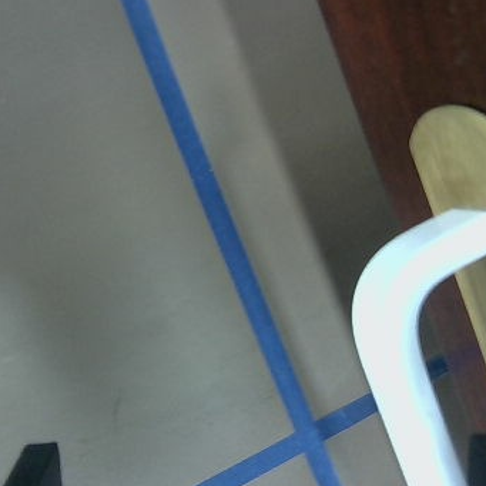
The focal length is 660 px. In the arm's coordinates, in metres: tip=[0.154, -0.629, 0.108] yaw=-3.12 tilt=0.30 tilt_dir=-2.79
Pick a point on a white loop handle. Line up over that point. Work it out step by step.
White loop handle: at (422, 257)
Spot straight below the gripper: (160, 354)
Offset right in the picture ≈ 0.025 m
Offset up in the picture ≈ 0.049 m
Picture right, in the arm's axes = (cos(yaw), sin(yaw)) = (cos(-3.12), sin(-3.12)) = (-1.000, -0.022)
Picture up, in the arm's axes = (-sin(yaw), cos(yaw)) = (0.022, -1.000)
Move = offset right * picture right + offset up * picture up = 0.025 * (-1.000, -0.022) + 0.049 * (0.022, -1.000) = (-0.024, -0.050) m
New position = tip + move = (0.154, -0.629) + (-0.024, -0.050) = (0.130, -0.679) m
Distance to move = sqrt((-0.024)^2 + (-0.050)^2) = 0.055 m
Lined up already (within 0.02 m)? 0.055 >= 0.02, so no
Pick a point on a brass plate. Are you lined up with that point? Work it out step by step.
Brass plate: at (466, 157)
Spot straight below the gripper: (160, 354)
Offset right in the picture ≈ 0.037 m
Offset up in the picture ≈ 0.069 m
Picture right, in the arm's axes = (cos(yaw), sin(yaw)) = (cos(-3.12), sin(-3.12)) = (-1.000, -0.022)
Picture up, in the arm's axes = (-sin(yaw), cos(yaw)) = (0.022, -1.000)
Move = offset right * picture right + offset up * picture up = 0.037 * (-1.000, -0.022) + 0.069 * (0.022, -1.000) = (-0.035, -0.070) m
New position = tip + move = (0.154, -0.629) + (-0.035, -0.070) = (0.119, -0.699) m
Distance to move = sqrt((-0.035)^2 + (-0.070)^2) = 0.078 m
Lined up (within 0.02 m)? 0.078 >= 0.02, so no
